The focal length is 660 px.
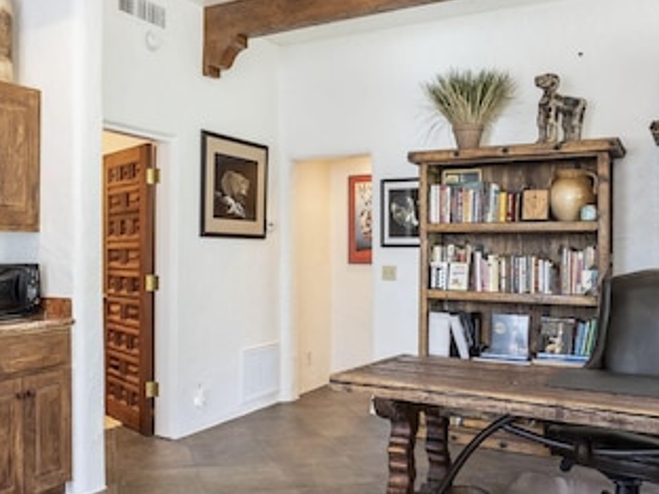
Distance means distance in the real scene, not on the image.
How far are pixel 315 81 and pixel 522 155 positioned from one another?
6.26ft

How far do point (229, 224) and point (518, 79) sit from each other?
7.44 ft

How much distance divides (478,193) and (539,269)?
629mm

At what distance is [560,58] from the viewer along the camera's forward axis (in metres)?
4.71

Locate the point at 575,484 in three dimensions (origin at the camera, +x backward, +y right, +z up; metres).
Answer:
(-3.69, 1.32, -1.29)

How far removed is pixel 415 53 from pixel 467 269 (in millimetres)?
1727

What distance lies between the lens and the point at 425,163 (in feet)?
15.2

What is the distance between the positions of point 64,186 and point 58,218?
168mm

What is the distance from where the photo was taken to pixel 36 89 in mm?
3340

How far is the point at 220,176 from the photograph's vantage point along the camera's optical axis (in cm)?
480

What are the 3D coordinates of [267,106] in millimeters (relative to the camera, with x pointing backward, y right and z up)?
(-5417, -526, 1134)

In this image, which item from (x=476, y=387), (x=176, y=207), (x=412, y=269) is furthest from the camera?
(x=412, y=269)

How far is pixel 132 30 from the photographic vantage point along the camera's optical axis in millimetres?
4081

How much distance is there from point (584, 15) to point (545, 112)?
77 centimetres

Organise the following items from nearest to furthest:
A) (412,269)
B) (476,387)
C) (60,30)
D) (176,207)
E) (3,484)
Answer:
(476,387) < (3,484) < (60,30) < (176,207) < (412,269)

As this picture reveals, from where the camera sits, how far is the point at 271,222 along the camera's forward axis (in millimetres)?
5396

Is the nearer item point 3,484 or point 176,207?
point 3,484

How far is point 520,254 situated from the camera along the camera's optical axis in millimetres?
4666

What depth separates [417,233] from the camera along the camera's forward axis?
5138 millimetres

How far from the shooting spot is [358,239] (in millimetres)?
6202

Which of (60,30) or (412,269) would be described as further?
(412,269)

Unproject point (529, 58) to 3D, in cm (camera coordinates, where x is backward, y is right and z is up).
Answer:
(-479, 135, 129)

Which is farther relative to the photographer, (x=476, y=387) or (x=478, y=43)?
(x=478, y=43)
